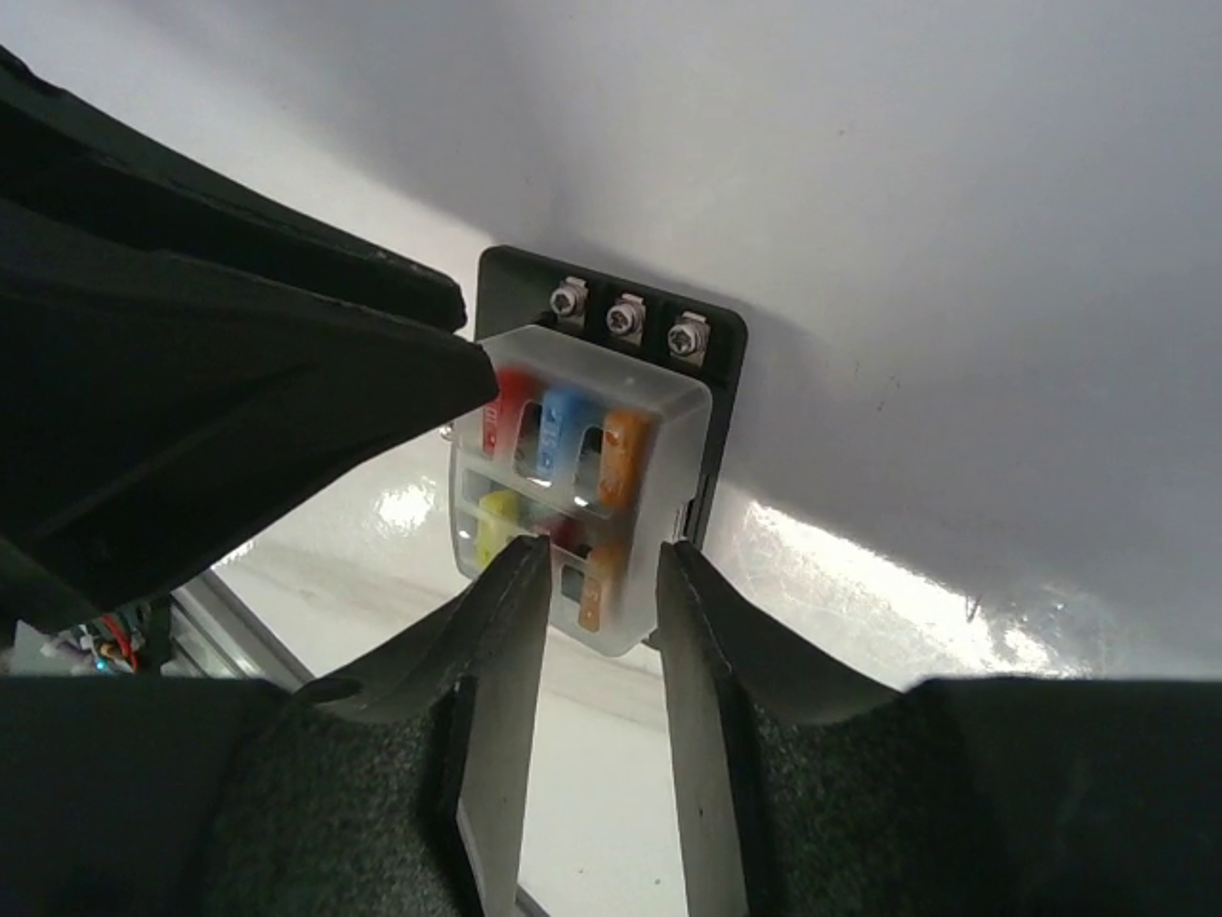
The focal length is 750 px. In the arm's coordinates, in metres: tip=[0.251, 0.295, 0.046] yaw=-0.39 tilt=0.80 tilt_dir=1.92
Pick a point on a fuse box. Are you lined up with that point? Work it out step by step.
Fuse box: pixel (583, 457)
Where the gripper would land if it went straight down: (601, 546)
Gap right in the picture ≈ -0.004 m
Gap up in the picture ≈ 0.018 m
Picture right, in the arm's axes = (cos(yaw), sin(yaw)) = (cos(-0.39), sin(-0.39)) = (0.925, -0.380)
Picture up, in the arm's axes = (-sin(yaw), cos(yaw)) = (0.380, 0.925)
Move = gap right × picture right + gap up × picture up = -0.004 × (0.925, -0.380) + 0.018 × (0.380, 0.925) = (0.003, 0.018) m
Goal = tip + move = (0.251, 0.295) + (0.003, 0.018) = (0.254, 0.313) m
Distance to move = √(0.003² + 0.018²) = 0.018 m
Lined up (within 0.02 m)? 0.018 < 0.02, so yes
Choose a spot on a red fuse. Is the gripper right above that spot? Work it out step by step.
Red fuse: pixel (520, 386)
Where the gripper would land if it went straight down: (601, 546)
Gap right in the picture ≈ -0.020 m
Gap up in the picture ≈ 0.031 m
Picture right, in the arm's axes = (cos(yaw), sin(yaw)) = (cos(-0.39), sin(-0.39)) = (0.925, -0.380)
Picture up, in the arm's axes = (-sin(yaw), cos(yaw)) = (0.380, 0.925)
Move = gap right × picture right + gap up × picture up = -0.020 × (0.925, -0.380) + 0.031 × (0.380, 0.925) = (-0.007, 0.036) m
Goal = tip + move = (0.251, 0.295) + (-0.007, 0.036) = (0.244, 0.331) m
Distance to move = √((-0.007)² + 0.036²) = 0.037 m
Lined up (within 0.02 m)? 0.037 ≥ 0.02, so no
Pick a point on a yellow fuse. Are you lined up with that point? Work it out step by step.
Yellow fuse: pixel (499, 501)
Where the gripper would land if it went straight down: (601, 546)
Gap right in the picture ≈ -0.027 m
Gap up in the picture ≈ 0.004 m
Picture right, in the arm's axes = (cos(yaw), sin(yaw)) = (cos(-0.39), sin(-0.39)) = (0.925, -0.380)
Picture up, in the arm's axes = (-sin(yaw), cos(yaw)) = (0.380, 0.925)
Move = gap right × picture right + gap up × picture up = -0.027 × (0.925, -0.380) + 0.004 × (0.380, 0.925) = (-0.023, 0.014) m
Goal = tip + move = (0.251, 0.295) + (-0.023, 0.014) = (0.228, 0.309) m
Distance to move = √((-0.023)² + 0.014²) = 0.027 m
Lined up (within 0.02 m)? 0.027 ≥ 0.02, so no
